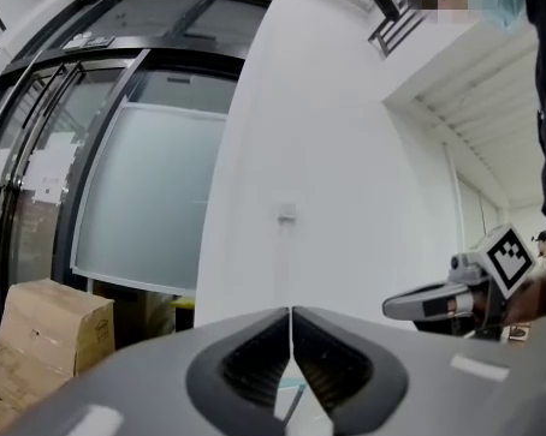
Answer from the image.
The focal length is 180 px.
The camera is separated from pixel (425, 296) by 155 millimeters.
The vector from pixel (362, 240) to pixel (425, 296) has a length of 874 millimeters.
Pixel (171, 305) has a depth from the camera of 1378 millimeters.
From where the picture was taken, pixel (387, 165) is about 1155 millimeters away.
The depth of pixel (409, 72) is 992 millimeters.
